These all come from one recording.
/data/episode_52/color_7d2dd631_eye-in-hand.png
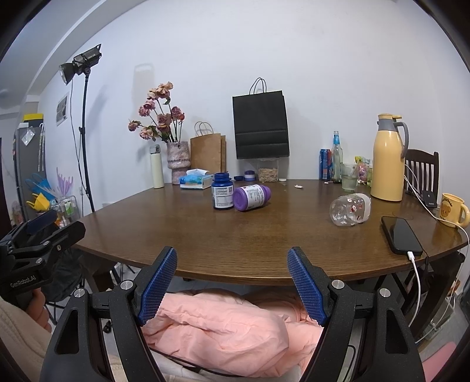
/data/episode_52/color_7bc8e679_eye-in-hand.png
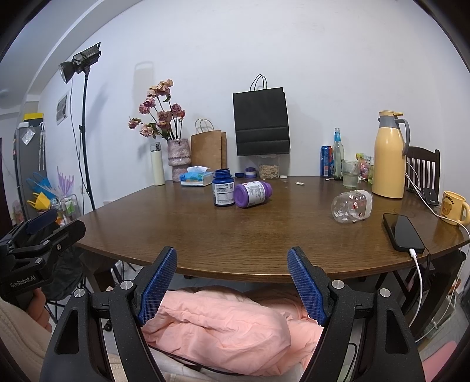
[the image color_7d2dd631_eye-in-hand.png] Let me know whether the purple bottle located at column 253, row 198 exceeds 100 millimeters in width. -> No.
